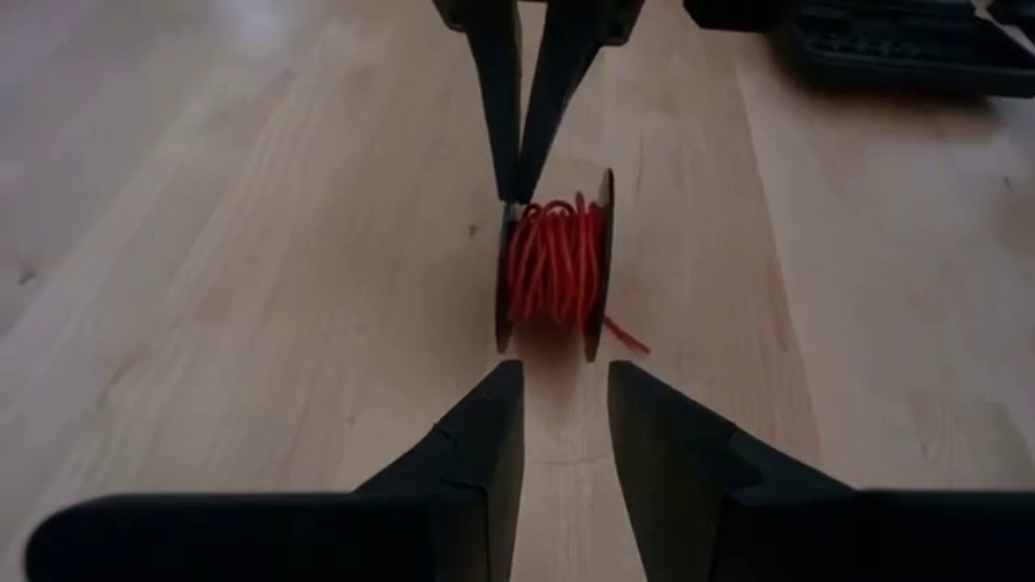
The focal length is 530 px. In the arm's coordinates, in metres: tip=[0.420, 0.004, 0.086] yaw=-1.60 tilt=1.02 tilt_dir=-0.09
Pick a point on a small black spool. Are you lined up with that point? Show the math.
Small black spool: pixel (511, 210)
Where the gripper would land if it went straight down: (525, 504)
Gap right in the image ≈ -0.011 m
Gap up in the image ≈ 0.088 m
Image right, in the arm's axes = (cos(yaw), sin(yaw)) = (cos(-1.60), sin(-1.60)) = (-0.029, -1.000)
Image up, in the arm's axes = (-sin(yaw), cos(yaw)) = (1.000, -0.029)
Move = gap right × image right + gap up × image up = -0.011 × (-0.029, -1.000) + 0.088 × (1.000, -0.029) = (0.088, 0.008) m
Goal = tip + move = (0.420, 0.004) + (0.088, 0.008) = (0.508, 0.012) m
Distance to move = √(0.088² + 0.008²) = 0.088 m
Lined up (within 0.02 m)? 0.088 ≥ 0.02, so no
